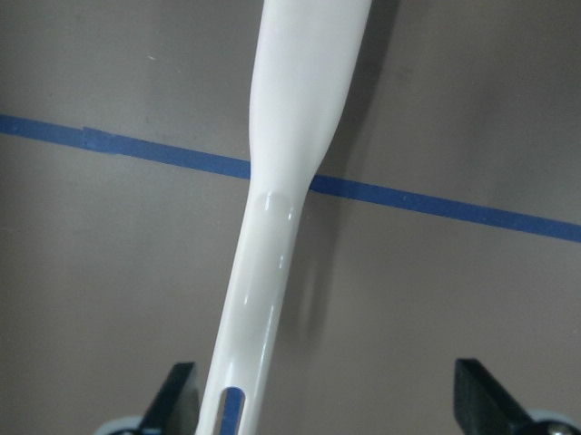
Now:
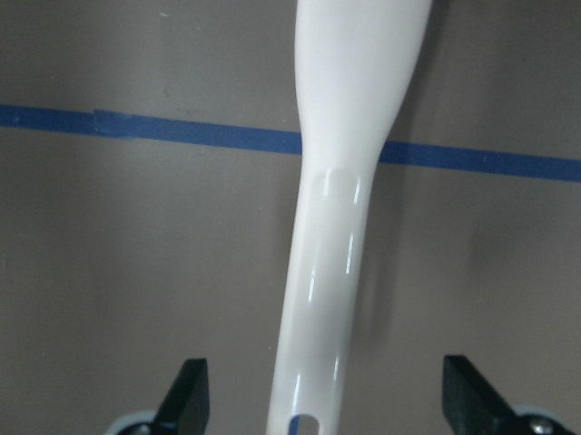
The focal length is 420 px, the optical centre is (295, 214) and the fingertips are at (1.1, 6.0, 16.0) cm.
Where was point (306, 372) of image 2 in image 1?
[238, 352]
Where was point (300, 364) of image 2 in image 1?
[235, 346]
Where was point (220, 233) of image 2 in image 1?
[181, 241]
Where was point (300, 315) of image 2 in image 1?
[237, 307]
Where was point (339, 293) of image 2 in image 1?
[271, 290]
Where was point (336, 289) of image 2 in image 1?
[270, 288]
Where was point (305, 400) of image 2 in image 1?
[236, 375]
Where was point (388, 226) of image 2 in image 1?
[325, 246]
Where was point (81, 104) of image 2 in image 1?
[72, 121]
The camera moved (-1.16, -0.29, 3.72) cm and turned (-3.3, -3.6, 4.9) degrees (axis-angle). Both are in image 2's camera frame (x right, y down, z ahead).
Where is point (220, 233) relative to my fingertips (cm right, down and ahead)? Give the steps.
Same point in image 1: (181, 241)
Lens distortion: small
With the camera's turn undone = (181, 241) rotated by (3.3, 3.6, -4.9) degrees = (211, 225)
Parallax in x = 211 - 220 = -9 px, too small to triangulate
Estimated depth ≈ 20.2 cm
Right of the camera = (x - centre x) × depth / focal length = (220 - 295) × 20.2 / 420 = -3.6 cm
Down from the camera = (y - centre y) × depth / focal length = (233 - 214) × 20.2 / 420 = 0.9 cm
From the fingertips = (right, down, depth) - fingertips = (-3.6, 0.9, 20.2) - (1.1, 6.0, 16.0) = (-4.7, -5.1, 4.2) cm
Would closing now pinch that exact spot? no
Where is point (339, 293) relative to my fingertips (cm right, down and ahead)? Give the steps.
Same point in image 1: (271, 290)
Lens distortion: small
With the camera's turn undone = (271, 290) rotated by (3.3, 3.6, -4.9) degrees = (303, 266)
Parallax in x = 303 - 339 = -36 px
Pixels from centre = 303 - 295 = 8 px
Depth = (focal length × move right - pixels from centre × move ahead) / parallax = (420 × (-1.16) - 8 × 3.72) / (-36) = (-487.2 - 29.76) / (-36) = -516.96 / (-36) = 14.4 cm
Right of the camera = (x - centre x) × depth / focal length = (339 - 295) × 14.4 / 420 = 1.5 cm
Down from the camera = (y - centre y) × depth / focal length = (293 - 214) × 14.4 / 420 = 2.7 cm
From the fingertips = (right, down, depth) - fingertips = (1.5, 2.7, 14.4) - (1.1, 6.0, 16.0) = (0.4, -3.3, -1.6) cm
Would closing now pinch that exact spot? no
